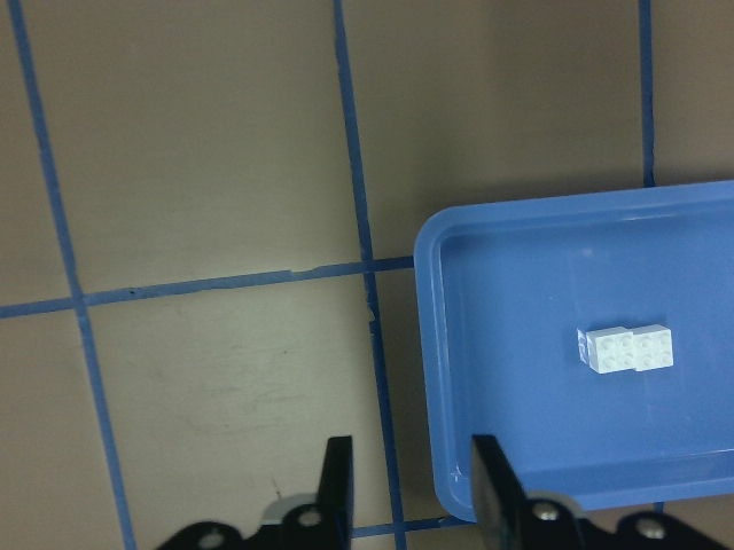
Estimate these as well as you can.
Input: What distance separates pixel (645, 71) from the camera?
Output: 41.9 cm
Input: Checking: how far is pixel (235, 419) from my camera right now?
Output: 44.7 cm
Input: Is pixel (158, 516) nearer than 20 cm to the camera or not?
Output: no
Input: From the viewpoint of this shot, is pixel (576, 502) under 100 cm away?
Output: yes
Input: does pixel (623, 401) exceed 90 cm in distance from the camera
Output: no
Input: What depth would a depth sensor at the camera report for pixel (270, 199)?
Output: 41.9 cm
Input: Camera-to-pixel (445, 169) range?
Output: 42.3 cm
